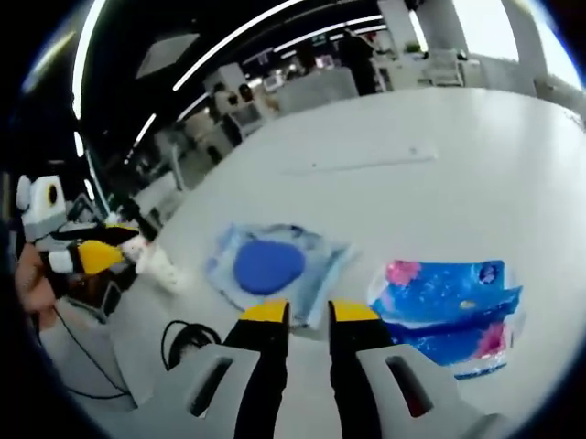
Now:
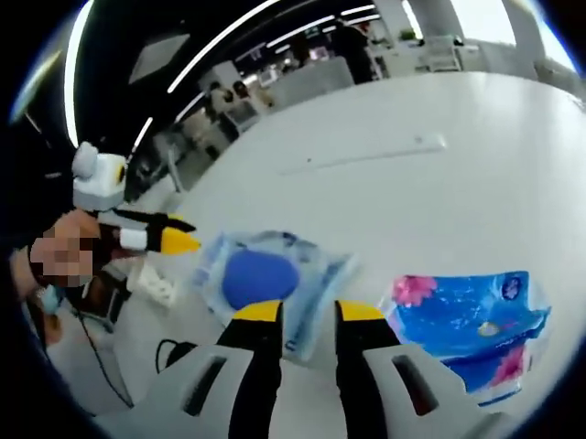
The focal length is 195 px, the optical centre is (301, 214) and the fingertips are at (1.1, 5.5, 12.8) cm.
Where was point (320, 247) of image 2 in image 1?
[324, 237]
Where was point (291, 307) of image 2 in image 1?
[299, 288]
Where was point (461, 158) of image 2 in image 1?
[452, 167]
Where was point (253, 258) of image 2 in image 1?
[262, 247]
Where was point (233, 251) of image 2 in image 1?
[244, 242]
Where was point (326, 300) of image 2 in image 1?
[330, 279]
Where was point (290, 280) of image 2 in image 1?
[297, 265]
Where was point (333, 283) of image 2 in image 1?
[336, 266]
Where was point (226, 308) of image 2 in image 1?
[238, 290]
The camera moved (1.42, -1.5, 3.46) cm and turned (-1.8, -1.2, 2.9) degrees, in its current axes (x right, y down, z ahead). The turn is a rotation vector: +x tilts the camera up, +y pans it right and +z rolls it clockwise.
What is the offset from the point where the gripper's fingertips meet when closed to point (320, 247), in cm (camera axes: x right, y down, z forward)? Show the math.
In image 1: (324, 237)
Lens distortion: small
With the camera's turn undone = (324, 237) rotated by (1.8, 1.2, -2.9) degrees = (329, 230)
Parallax in y = 230 − 247 = -17 px
Pixels from centre = 230 − 214 = 16 px
Depth = (focal length × move down − pixels from centre × move ahead) / parallax = (195 × (-1.5) − 16 × 3.46) / (-17) = (-292.5 − 55.36) / (-17) = -347.86 / (-17) = 20.5 cm
Right of the camera = (x − centre x) × depth / focal length = (320 − 301) × 20.5 / 195 = 2.0 cm
Down from the camera = (y − centre y) × depth / focal length = (247 − 214) × 20.5 / 195 = 3.5 cm
From the fingertips = (right, down, depth) − fingertips = (2.0, 3.5, 20.5) − (1.1, 5.5, 12.8) = (0.9, -2.0, 7.7) cm
Is that point where the fingertips would close? no
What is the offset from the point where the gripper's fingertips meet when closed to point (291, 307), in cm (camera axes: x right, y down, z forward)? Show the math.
In image 1: (299, 288)
Lens distortion: too large to triangulate
Depth by eye ≈ 16.0 cm
Right of the camera ≈ -0.9 cm
Down from the camera ≈ 8.4 cm
From the fingertips = (right, down, depth) − fingertips = (-0.9, 8.4, 16.0) − (1.1, 5.5, 12.8) = (-2.0, 2.9, 3.2) cm
Is that point where the fingertips would close? no
